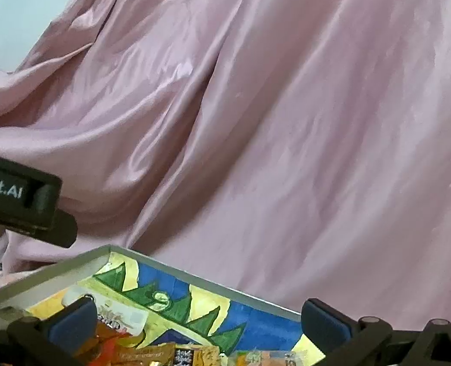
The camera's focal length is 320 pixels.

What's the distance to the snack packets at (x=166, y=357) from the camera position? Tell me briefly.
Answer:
Around 21 cm.
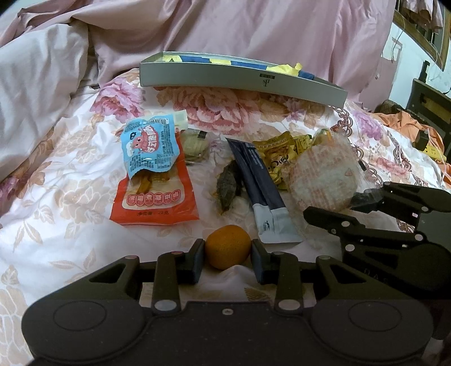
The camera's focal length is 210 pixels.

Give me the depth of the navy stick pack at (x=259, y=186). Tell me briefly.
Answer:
Roughly 21 cm.
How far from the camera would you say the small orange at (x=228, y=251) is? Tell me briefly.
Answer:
It's about 13 cm away.
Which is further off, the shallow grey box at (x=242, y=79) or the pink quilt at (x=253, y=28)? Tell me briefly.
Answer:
The pink quilt, I'd say.
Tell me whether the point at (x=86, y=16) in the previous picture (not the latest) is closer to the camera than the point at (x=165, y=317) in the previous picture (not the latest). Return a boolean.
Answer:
false
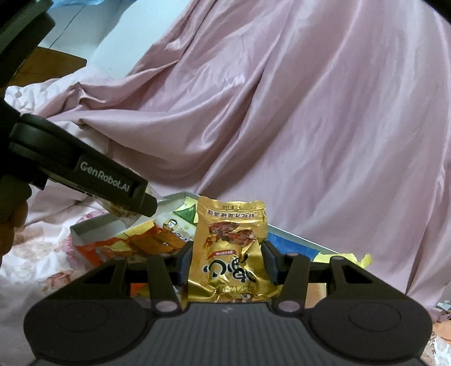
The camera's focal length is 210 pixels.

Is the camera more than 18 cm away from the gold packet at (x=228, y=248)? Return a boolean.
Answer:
false
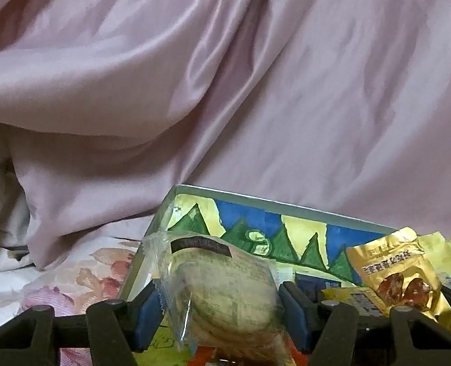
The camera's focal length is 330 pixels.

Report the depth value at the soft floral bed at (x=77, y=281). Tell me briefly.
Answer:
Maybe 23 cm.
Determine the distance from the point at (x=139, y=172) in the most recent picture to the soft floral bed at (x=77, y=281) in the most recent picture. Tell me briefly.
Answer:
They're about 16 cm apart.
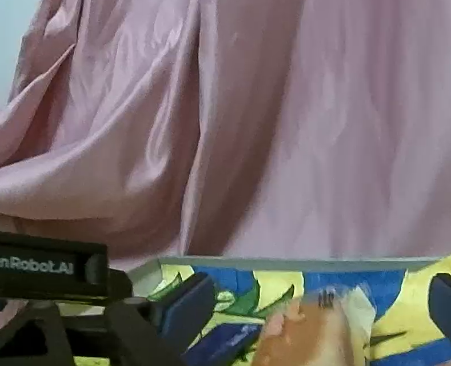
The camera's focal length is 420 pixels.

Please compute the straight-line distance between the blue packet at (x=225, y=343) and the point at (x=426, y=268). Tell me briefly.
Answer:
Approximately 18 cm.
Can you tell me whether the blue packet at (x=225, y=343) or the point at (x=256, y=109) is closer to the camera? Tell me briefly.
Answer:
The blue packet at (x=225, y=343), by the look of it.
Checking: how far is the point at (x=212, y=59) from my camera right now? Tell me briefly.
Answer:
45 cm, roughly.
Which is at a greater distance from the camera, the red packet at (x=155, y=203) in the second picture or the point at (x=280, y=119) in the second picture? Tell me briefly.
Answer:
The point at (x=280, y=119) in the second picture lies farther out.
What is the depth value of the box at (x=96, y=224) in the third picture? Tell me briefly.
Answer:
The camera is 22 cm from the box at (x=96, y=224) in the third picture.
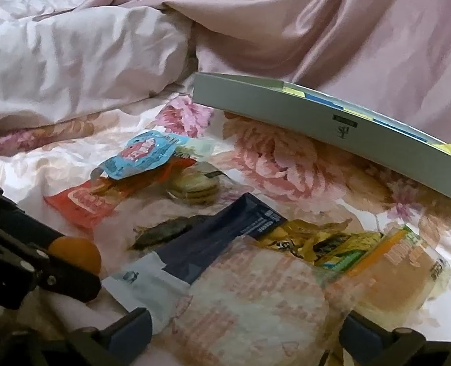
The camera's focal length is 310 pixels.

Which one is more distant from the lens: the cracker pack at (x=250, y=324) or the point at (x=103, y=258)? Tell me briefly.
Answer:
the point at (x=103, y=258)
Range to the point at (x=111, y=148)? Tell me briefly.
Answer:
38 cm from the camera.
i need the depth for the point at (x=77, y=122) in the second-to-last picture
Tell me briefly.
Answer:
The depth is 57 cm.
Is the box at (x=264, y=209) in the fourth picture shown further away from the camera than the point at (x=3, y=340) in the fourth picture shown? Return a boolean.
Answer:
true
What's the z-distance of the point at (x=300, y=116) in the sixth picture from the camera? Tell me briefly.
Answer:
Close to 29 cm.
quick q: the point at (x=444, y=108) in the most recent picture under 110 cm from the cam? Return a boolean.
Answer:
true
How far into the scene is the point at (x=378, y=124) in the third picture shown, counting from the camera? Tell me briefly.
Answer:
34 cm from the camera.
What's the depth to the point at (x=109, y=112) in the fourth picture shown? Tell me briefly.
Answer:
It's roughly 26 cm from the lens.
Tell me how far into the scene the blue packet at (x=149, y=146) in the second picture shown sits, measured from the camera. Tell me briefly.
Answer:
Its depth is about 20 cm.
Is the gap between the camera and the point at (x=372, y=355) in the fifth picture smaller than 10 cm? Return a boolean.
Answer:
false
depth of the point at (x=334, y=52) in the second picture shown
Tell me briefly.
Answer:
About 59 cm from the camera.
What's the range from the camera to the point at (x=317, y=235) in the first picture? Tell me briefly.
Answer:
44 cm from the camera.
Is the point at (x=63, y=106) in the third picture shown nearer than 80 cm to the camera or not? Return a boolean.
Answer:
true
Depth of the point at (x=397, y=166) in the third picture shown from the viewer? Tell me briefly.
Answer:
I'd say 33 cm.
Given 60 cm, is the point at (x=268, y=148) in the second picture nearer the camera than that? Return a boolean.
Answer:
true
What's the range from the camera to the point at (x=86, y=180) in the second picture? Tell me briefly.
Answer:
Estimated at 18 cm.
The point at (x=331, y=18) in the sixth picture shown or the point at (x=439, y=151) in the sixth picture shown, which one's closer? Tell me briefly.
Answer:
The point at (x=439, y=151) in the sixth picture shown is nearer the lens.
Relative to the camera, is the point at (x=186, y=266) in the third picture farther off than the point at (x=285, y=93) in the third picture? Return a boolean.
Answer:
false
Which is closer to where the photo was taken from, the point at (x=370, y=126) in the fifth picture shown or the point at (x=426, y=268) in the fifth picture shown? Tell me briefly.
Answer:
The point at (x=426, y=268) in the fifth picture shown sits closer.
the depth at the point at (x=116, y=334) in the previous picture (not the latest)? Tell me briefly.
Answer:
Maybe 8 cm.
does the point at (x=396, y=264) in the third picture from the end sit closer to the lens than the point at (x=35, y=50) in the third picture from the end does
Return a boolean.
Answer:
true
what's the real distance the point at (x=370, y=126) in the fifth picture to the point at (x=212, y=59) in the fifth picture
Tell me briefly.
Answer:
Just about 19 cm.
